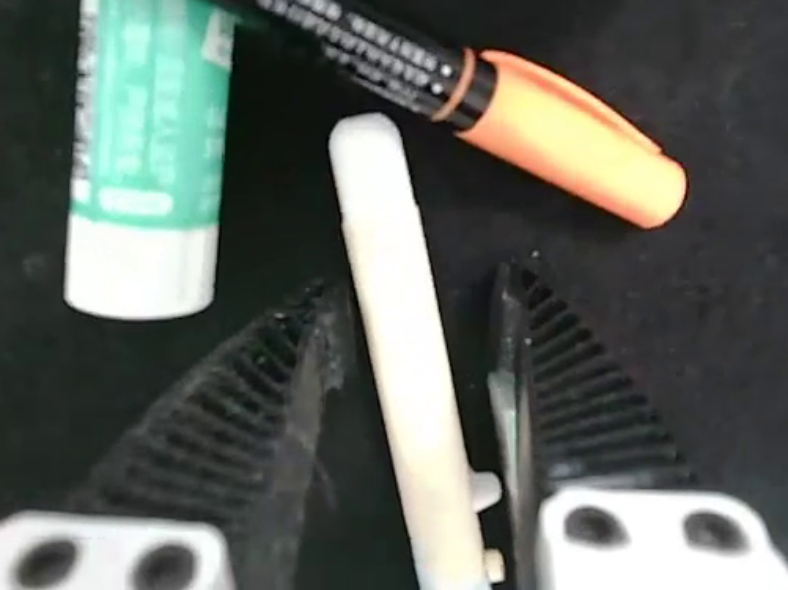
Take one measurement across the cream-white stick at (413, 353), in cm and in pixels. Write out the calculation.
Physical size: about 1.3 cm
Opposite edges: (371, 363), (445, 347)
Size in the image = sqrt((445 - 371)^2 + (363 - 347)^2) = 76 px
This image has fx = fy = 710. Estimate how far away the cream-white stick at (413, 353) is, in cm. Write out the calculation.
Distance from the camera = focal length * physical size / size in the image = 710 * 1.3 / 76 = 12.1 cm
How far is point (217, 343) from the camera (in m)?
0.124
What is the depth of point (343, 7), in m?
0.095
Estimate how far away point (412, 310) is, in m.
0.120
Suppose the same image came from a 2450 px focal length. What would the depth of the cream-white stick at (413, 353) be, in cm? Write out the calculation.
Distance from the camera = focal length * physical size / size in the image = 2450 * 1.3 / 76 = 41.9 cm
